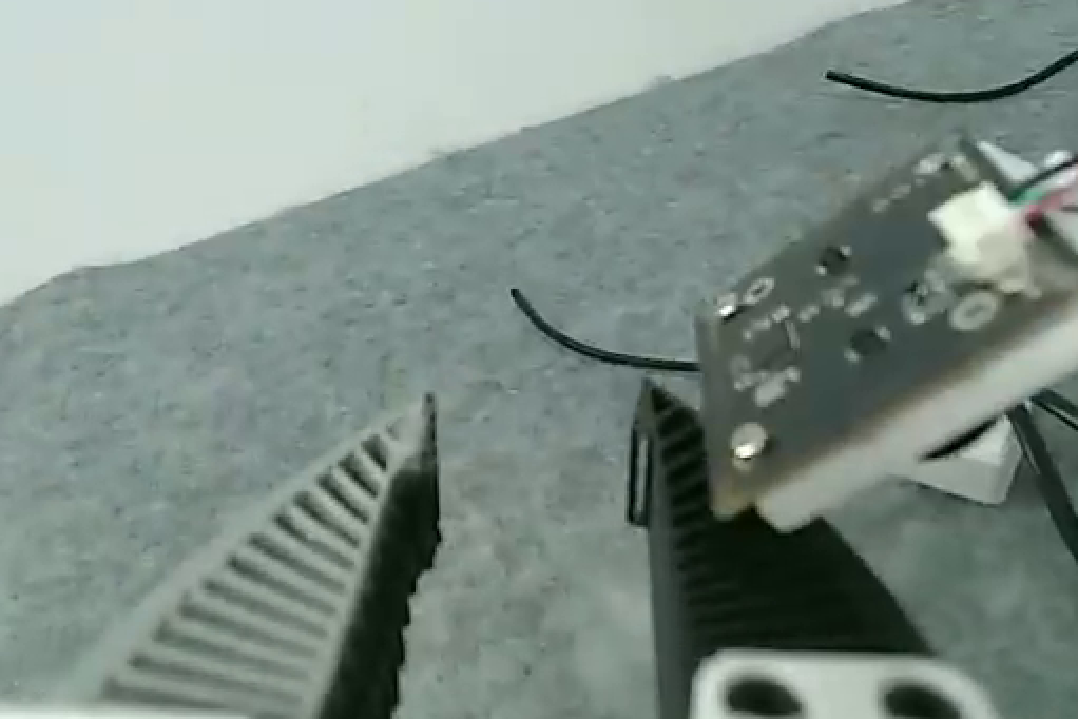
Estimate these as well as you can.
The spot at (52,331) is 0.0 cm above the floor.
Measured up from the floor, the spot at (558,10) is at 5.5 cm.
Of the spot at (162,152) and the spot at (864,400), the spot at (864,400) is higher.
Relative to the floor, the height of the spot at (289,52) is 7.5 cm.
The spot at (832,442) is 14.7 cm above the floor.
